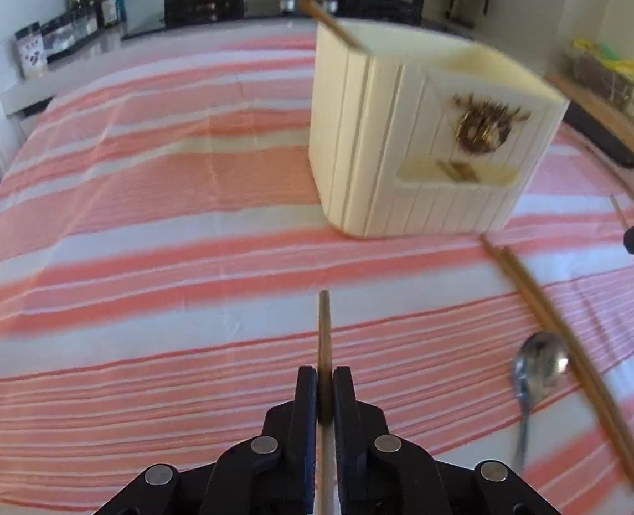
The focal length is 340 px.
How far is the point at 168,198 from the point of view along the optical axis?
9.71 inches

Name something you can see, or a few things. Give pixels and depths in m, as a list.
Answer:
- pink-and-white striped cloth (130, 267): 0.202 m
- gold stag emblem (483, 129): 0.173 m
- steel spoon (537, 367): 0.159 m

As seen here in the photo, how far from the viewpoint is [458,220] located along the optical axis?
0.233 meters

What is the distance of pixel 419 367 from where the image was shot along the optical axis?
0.571 feet

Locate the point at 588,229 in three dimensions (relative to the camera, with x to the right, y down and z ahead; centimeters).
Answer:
(28.4, -3.7, 27.6)

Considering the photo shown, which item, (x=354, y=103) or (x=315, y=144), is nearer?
(x=354, y=103)

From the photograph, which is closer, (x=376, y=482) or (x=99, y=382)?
(x=376, y=482)

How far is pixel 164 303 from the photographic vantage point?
188mm

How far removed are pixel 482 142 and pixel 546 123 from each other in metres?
0.054

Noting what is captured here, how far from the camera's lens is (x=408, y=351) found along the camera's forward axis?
0.180m

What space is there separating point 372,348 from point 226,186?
166mm

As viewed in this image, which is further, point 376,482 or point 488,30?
point 488,30

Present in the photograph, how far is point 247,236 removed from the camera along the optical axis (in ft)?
0.743

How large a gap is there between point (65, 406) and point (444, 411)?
20.9 cm

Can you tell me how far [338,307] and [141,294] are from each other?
0.120 metres

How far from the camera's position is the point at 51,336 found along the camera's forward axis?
164 mm

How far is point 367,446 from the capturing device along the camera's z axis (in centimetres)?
6.9

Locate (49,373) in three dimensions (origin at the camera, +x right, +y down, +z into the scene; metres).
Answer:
(-0.160, 0.064, 0.149)
